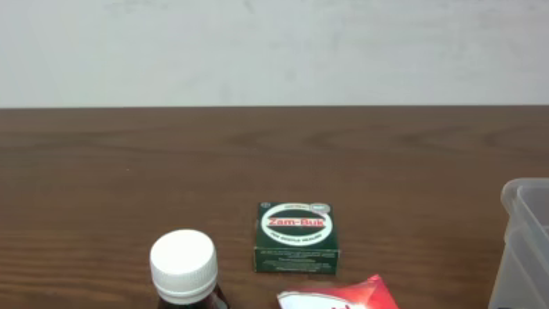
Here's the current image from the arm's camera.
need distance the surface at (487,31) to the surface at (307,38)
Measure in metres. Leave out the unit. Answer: 0.22
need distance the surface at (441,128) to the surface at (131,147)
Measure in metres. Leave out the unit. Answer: 0.38
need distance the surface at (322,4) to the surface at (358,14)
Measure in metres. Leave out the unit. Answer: 0.05
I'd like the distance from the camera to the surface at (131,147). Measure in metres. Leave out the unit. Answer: 0.52
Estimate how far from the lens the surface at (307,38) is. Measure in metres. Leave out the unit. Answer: 0.58
